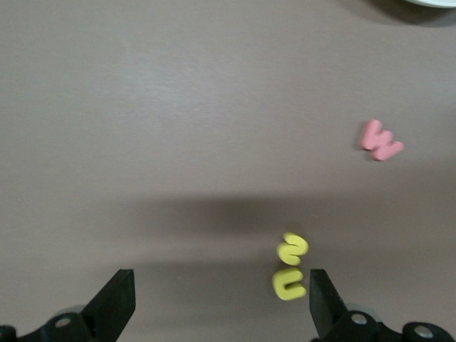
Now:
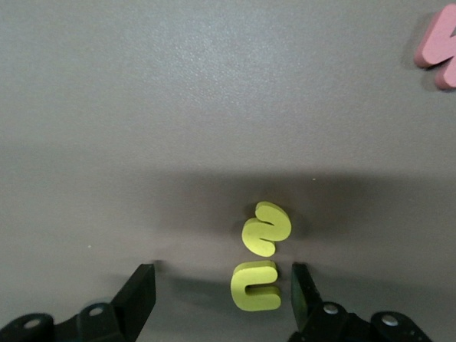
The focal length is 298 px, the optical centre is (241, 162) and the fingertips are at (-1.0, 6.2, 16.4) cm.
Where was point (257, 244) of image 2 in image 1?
[288, 258]
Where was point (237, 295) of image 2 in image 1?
[279, 290]
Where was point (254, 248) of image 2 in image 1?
[286, 260]
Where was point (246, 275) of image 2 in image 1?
[284, 278]
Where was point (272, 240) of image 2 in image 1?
[297, 255]
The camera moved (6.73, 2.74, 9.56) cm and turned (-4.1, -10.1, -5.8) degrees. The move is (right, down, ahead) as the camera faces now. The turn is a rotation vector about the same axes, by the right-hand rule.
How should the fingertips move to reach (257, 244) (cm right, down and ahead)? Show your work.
Same point in image 1: (288, 258)
Lens distortion: small
Without the rotation = (288, 258) rotated by (4.1, 10.1, 5.8) degrees = (333, 245)
Disparity in x = 333 - 257 = 76 px
Pixels from centre = 333 - 241 = 92 px
Depth = (focal length * move right - pixels from centre * move ahead) / disparity = (298 * 6.73 - 92 * 9.56) / 76 = (2005.54 - 879.52) / 76 = 1126.02 / 76 = 14.8 cm
Right of the camera = (x - centre x) * depth / focal length = (257 - 241) * 14.8 / 298 = 0.8 cm
Down from the camera = (y - centre y) * depth / focal length = (244 - 162) * 14.8 / 298 = 4.1 cm
From the fingertips = (right, down, depth) - fingertips = (0.8, 4.1, 14.8) - (-1.0, 6.2, 16.4) = (1.8, -2.1, -1.6) cm
Would closing now pinch that exact spot? no
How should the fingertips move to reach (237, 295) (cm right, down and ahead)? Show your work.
Same point in image 1: (279, 290)
Lens distortion: small
Without the rotation = (279, 290) rotated by (4.1, 10.1, 5.8) degrees = (320, 275)
Disparity in x = 320 - 237 = 83 px
Pixels from centre = 320 - 241 = 79 px
Depth = (focal length * move right - pixels from centre * move ahead) / disparity = (298 * 6.73 - 79 * 9.56) / 83 = (2005.54 - 755.24) / 83 = 1250.3 / 83 = 15.1 cm
Right of the camera = (x - centre x) * depth / focal length = (237 - 241) * 15.1 / 298 = -0.2 cm
Down from the camera = (y - centre y) * depth / focal length = (295 - 162) * 15.1 / 298 = 6.7 cm
From the fingertips = (right, down, depth) - fingertips = (-0.2, 6.7, 15.1) - (-1.0, 6.2, 16.4) = (0.8, 0.5, -1.3) cm
Would closing now pinch that exact spot? yes
